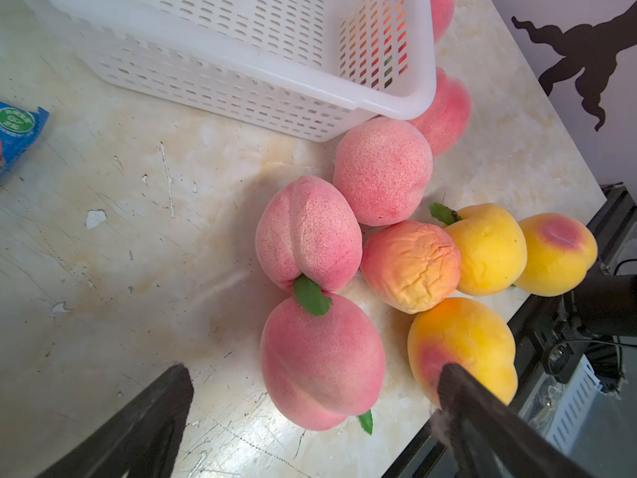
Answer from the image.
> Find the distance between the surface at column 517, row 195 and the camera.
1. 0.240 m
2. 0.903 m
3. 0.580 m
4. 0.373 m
4. 0.373 m
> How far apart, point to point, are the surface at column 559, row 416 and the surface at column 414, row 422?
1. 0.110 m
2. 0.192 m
2. 0.192 m
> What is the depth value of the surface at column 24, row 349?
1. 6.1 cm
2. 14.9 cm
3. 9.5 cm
2. 14.9 cm
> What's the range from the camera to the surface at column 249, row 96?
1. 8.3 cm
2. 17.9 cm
2. 17.9 cm
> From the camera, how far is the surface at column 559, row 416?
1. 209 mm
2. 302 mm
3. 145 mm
2. 302 mm
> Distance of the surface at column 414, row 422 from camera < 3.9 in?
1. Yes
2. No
2. No
